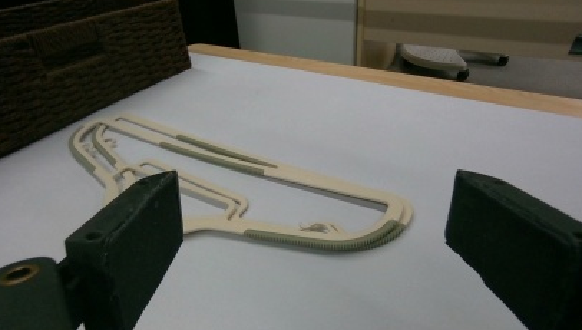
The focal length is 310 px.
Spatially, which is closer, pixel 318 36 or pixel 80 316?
pixel 80 316

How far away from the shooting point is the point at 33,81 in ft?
1.247

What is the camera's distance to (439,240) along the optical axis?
0.782 feet

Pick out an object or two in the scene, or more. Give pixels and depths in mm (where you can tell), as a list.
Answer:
- flat hanger (232, 187)
- basket (69, 58): 451 mm

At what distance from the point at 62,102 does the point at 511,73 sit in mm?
2070

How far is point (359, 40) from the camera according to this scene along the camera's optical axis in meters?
1.488

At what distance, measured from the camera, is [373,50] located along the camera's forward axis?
164.5cm

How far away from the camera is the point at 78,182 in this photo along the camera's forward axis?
0.331 m

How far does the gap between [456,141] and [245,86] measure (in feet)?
1.012

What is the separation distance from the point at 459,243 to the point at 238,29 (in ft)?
6.342

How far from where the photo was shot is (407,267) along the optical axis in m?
0.223

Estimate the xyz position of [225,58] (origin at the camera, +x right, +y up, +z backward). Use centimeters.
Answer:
(-12.7, 20.7, -60.0)

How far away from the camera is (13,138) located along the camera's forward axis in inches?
14.96

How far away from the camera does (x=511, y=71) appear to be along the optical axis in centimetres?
176.9

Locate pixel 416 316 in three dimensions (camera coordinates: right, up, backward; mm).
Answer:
(79, -95, -196)

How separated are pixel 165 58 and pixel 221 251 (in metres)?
0.405

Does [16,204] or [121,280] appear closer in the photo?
[121,280]

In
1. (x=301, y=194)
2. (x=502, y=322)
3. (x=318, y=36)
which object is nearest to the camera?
(x=502, y=322)
